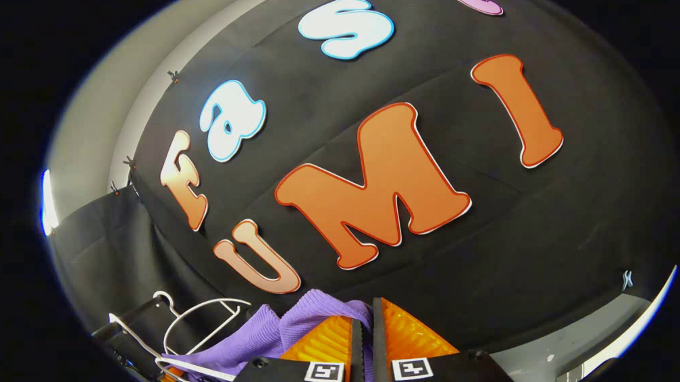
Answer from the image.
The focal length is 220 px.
Could you work out the distance between pixel (308, 342) and pixel (212, 177)?
[A] 101.2 cm
[B] 63.6 cm

B

I need the depth offset of pixel (212, 177) relative to pixel (434, 356), please.
[A] 109.6 cm
[B] 51.8 cm

B

Which of pixel (323, 336) and pixel (475, 345) is at the greater distance from the camera?
[A] pixel (475, 345)
[B] pixel (323, 336)

A

Between pixel (378, 323) and pixel (426, 349), what's closest to the camera?
[A] pixel (378, 323)
[B] pixel (426, 349)

B

Calculate the distance from pixel (323, 336) to pixel (434, 356).
[A] 2.8 cm
[B] 5.7 cm
[C] 23.0 cm
[D] 11.4 cm

B

how far is pixel (426, 349) from pixel (475, 345) in real life
[A] 110.4 cm
[B] 223.6 cm

A

Depth to pixel (308, 342), please.
[A] 3.8 cm
[B] 8.1 cm

B

